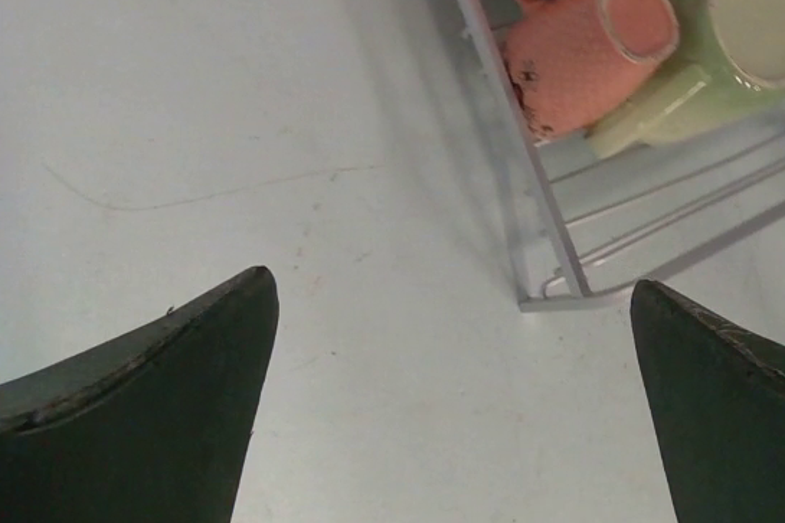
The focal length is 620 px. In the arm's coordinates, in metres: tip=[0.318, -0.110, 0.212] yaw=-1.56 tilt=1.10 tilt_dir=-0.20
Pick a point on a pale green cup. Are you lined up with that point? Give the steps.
Pale green cup: at (730, 72)
Going straight down, the gripper lands at: (311, 313)
Error right in the image ≈ 0.176 m
Error up in the image ≈ 0.113 m
Image right, in the arm's axes = (cos(yaw), sin(yaw)) = (cos(-1.56), sin(-1.56)) = (0.011, -1.000)
Image up, in the arm's axes = (-sin(yaw), cos(yaw)) = (1.000, 0.011)
Move = error right · image right + error up · image up = 0.176 · (0.011, -1.000) + 0.113 · (1.000, 0.011) = (0.115, -0.175) m
Target = tip + move = (0.318, -0.110) + (0.115, -0.175) = (0.433, -0.285) m
Length of the move = √(0.115² + (-0.175)²) = 0.209 m
Lined up (within 0.02 m)? 0.209 ≥ 0.02, so no
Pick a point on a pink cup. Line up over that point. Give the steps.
Pink cup: at (591, 41)
Going straight down, the gripper lands at: (311, 313)
Error right in the image ≈ 0.100 m
Error up in the image ≈ 0.119 m
Image right, in the arm's axes = (cos(yaw), sin(yaw)) = (cos(-1.56), sin(-1.56)) = (0.011, -1.000)
Image up, in the arm's axes = (-sin(yaw), cos(yaw)) = (1.000, 0.011)
Move = error right · image right + error up · image up = 0.100 · (0.011, -1.000) + 0.119 · (1.000, 0.011) = (0.120, -0.099) m
Target = tip + move = (0.318, -0.110) + (0.120, -0.099) = (0.438, -0.209) m
Length of the move = √(0.120² + (-0.099)²) = 0.156 m
Lined up before the move (within 0.02 m)? 0.156 ≥ 0.02, so no
